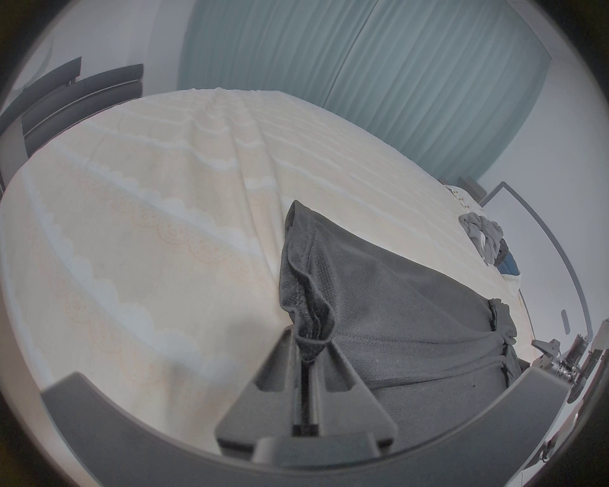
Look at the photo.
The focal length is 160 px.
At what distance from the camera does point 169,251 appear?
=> Approximately 90 millimetres
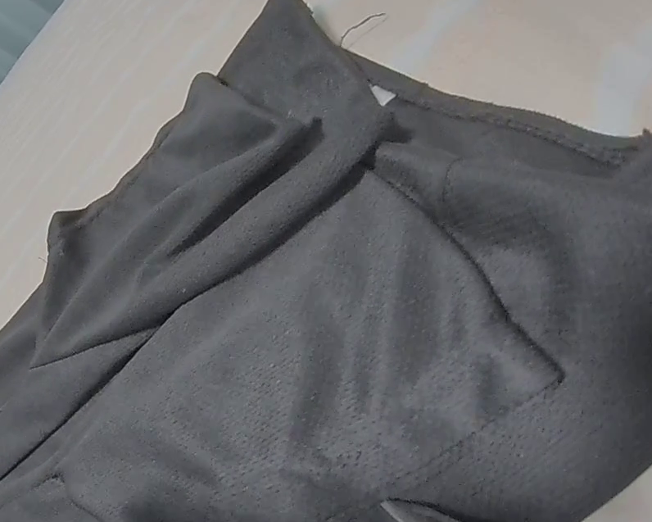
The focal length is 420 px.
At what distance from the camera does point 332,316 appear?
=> Approximately 112 millimetres
